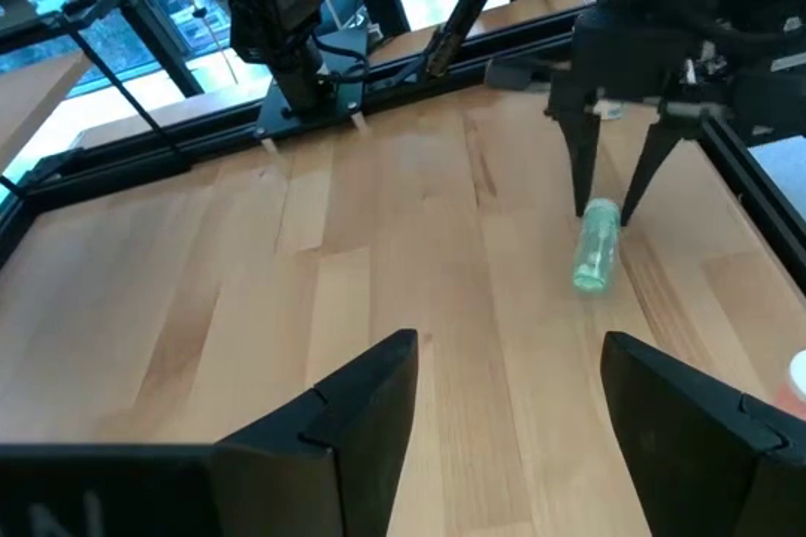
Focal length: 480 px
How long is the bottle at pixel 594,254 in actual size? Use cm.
6.8 centimetres
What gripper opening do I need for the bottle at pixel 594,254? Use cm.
2.6 centimetres
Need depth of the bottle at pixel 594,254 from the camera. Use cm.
32.4 centimetres
